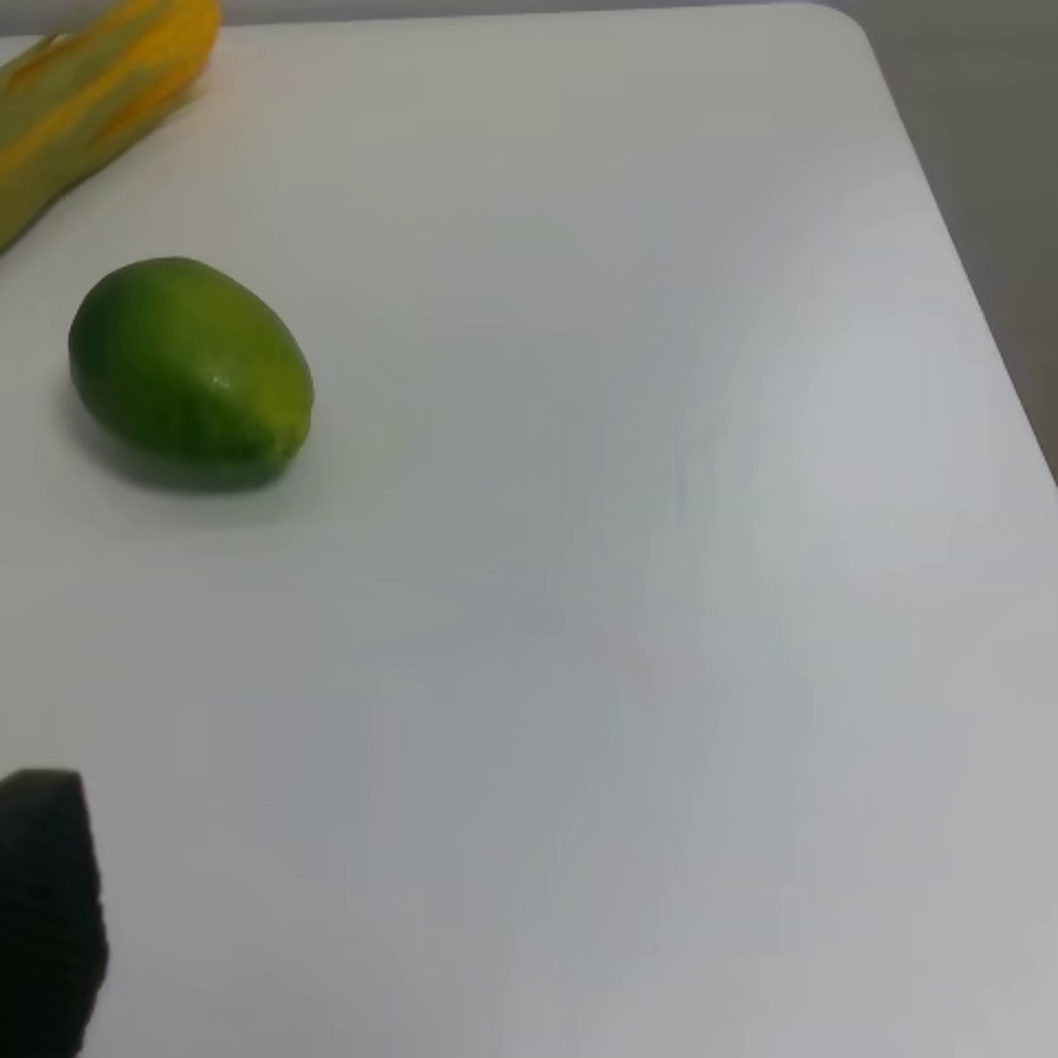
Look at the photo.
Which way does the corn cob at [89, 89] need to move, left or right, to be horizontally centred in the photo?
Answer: right
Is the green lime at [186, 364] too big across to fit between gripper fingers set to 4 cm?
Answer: Yes.
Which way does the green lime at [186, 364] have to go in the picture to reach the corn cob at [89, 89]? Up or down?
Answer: up
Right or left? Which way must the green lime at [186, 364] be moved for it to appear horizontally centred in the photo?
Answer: right
